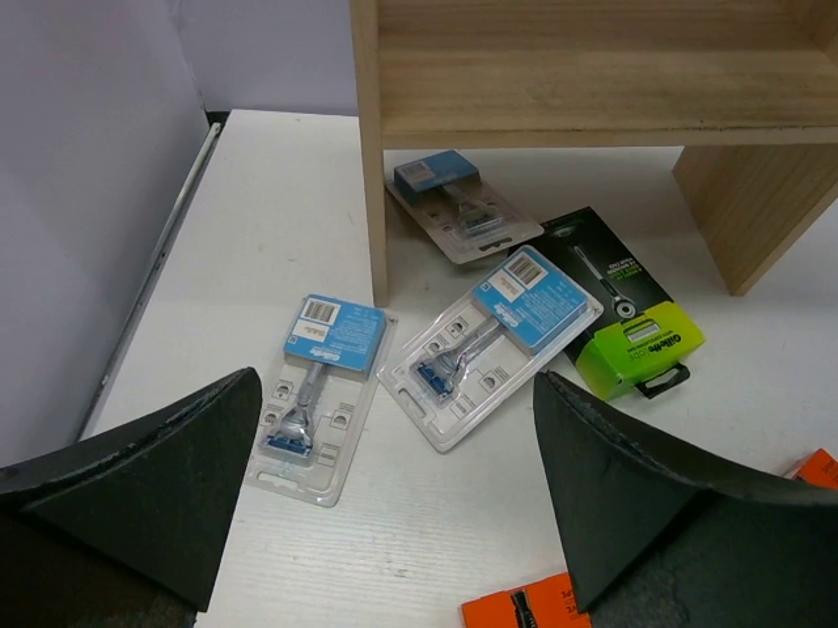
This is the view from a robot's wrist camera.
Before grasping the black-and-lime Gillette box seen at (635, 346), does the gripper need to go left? No
